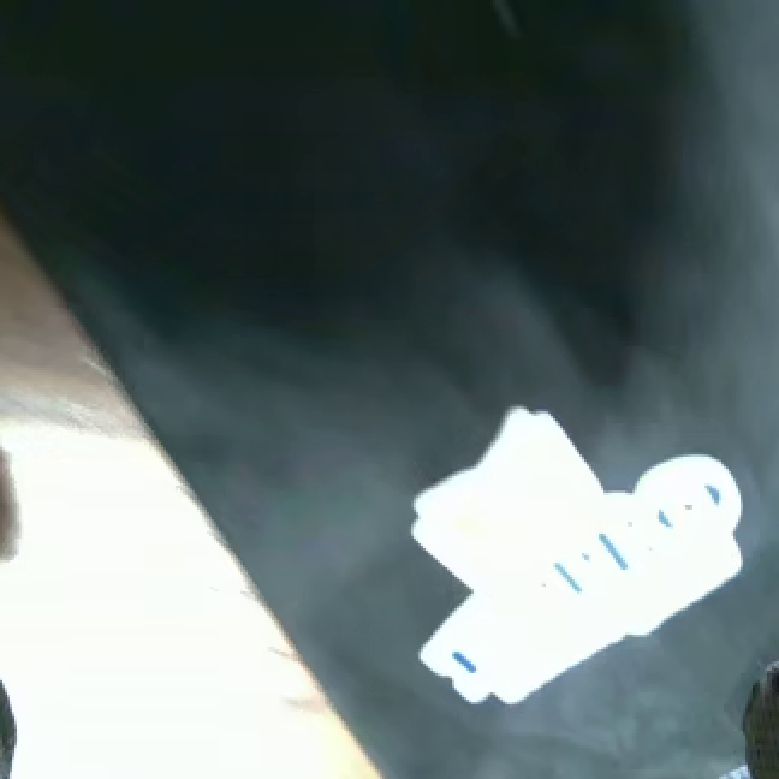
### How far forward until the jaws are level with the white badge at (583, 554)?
Close to 56 mm.

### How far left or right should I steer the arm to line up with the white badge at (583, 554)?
Maybe 40 mm right.

